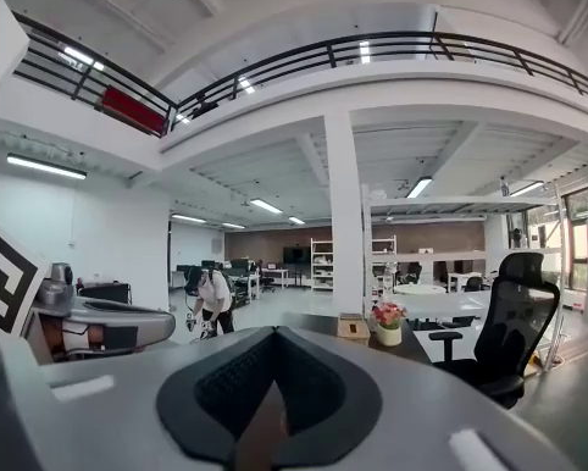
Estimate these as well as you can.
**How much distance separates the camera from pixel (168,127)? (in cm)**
235.0

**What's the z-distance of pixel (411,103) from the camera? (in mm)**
1144

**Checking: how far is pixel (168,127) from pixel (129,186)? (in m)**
1.328

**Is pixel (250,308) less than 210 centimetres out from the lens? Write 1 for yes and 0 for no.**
0

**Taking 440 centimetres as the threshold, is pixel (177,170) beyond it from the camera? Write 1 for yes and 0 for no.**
0

